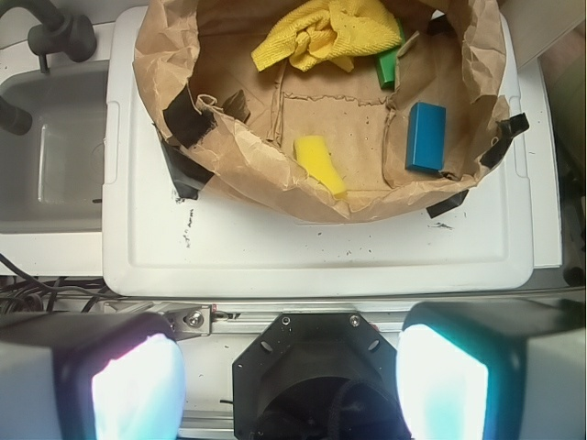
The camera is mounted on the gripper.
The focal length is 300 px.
Q: How far into the scene is the bag near [249, 156], counting from the camera?
A: 16.8 centimeters.
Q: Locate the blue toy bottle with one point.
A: Can't see any blue toy bottle.
